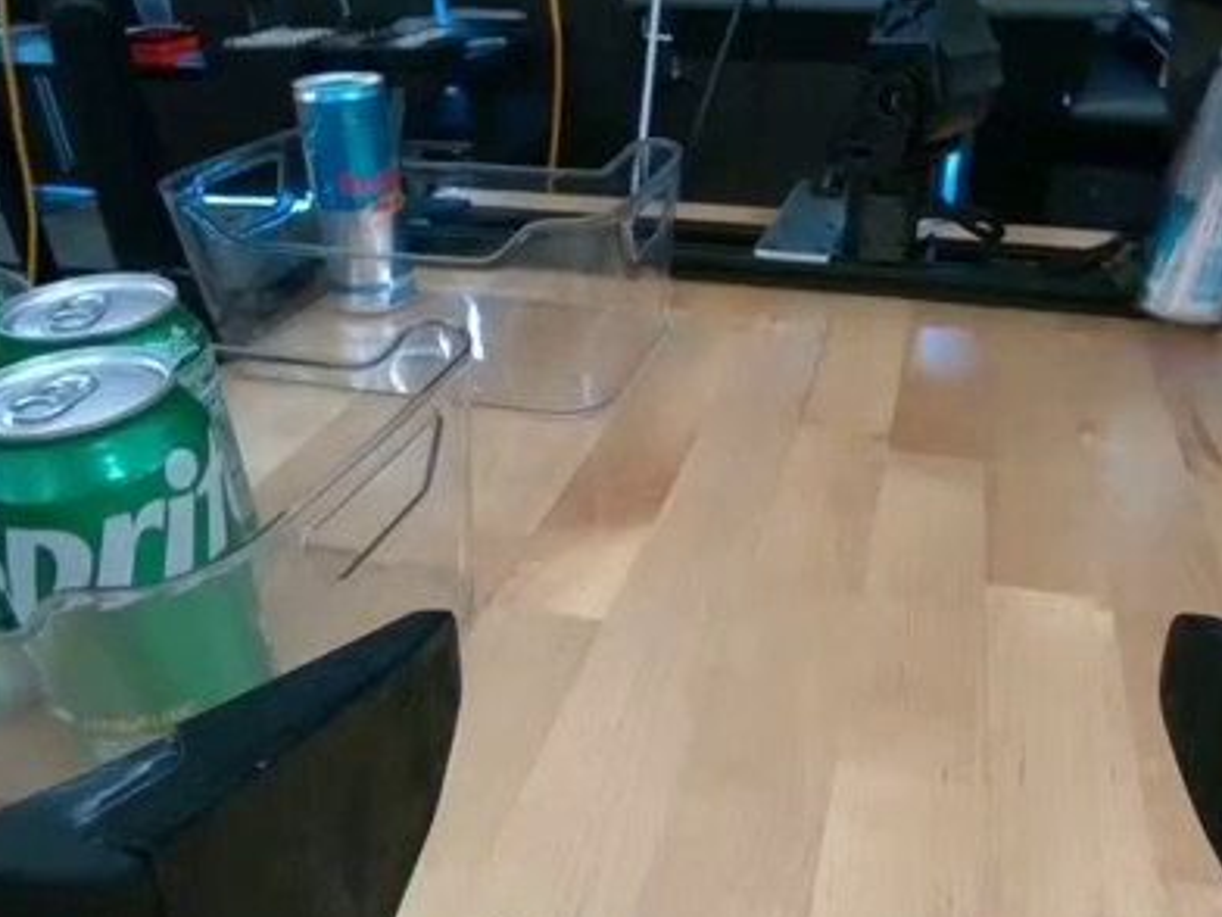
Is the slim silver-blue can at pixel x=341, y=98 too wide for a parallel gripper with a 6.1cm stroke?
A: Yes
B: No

B

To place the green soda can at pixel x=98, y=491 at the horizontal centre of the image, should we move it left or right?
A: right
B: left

A

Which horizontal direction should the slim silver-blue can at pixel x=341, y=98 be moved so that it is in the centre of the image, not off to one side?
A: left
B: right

B

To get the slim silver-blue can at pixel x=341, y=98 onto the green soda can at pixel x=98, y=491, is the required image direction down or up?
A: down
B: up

A

